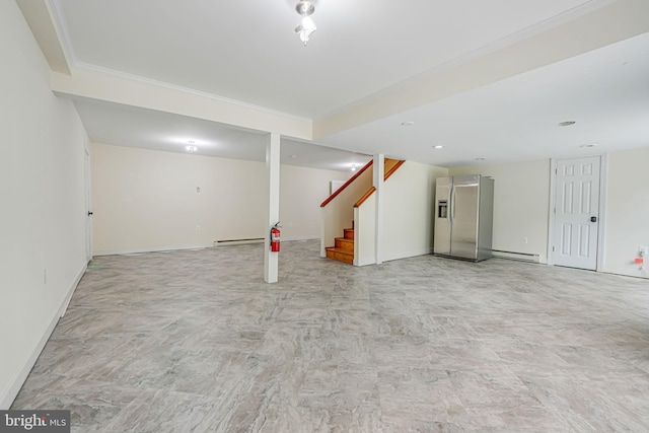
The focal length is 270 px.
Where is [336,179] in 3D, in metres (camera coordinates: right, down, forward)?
(0.42, -1.30, 9.79)

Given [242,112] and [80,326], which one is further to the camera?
[242,112]

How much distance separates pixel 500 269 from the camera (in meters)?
5.29

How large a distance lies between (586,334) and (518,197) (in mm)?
4366

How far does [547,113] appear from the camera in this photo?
3.06 m

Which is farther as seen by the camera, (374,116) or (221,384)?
(374,116)

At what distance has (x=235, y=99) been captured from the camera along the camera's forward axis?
355 centimetres

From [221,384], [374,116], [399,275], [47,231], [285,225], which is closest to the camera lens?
[221,384]

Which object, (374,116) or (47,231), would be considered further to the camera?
(374,116)

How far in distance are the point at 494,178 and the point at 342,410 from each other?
6641mm

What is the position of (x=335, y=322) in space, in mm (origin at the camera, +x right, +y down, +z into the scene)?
(107, 1071, 2758)

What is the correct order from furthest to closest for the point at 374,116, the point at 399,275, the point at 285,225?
the point at 285,225 → the point at 399,275 → the point at 374,116

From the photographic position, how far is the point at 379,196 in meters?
5.57

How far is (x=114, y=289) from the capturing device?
12.2 ft

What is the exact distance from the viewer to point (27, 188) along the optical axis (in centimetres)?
197

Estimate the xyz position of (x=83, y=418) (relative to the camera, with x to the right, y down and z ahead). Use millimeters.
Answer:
(-1298, 1088, 1478)

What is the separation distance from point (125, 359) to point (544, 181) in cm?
745

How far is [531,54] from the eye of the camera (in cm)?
214

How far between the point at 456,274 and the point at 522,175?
3121 mm

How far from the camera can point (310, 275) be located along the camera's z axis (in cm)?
465

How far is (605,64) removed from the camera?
204cm

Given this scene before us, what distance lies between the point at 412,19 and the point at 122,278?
503 centimetres

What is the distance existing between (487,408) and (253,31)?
120 inches
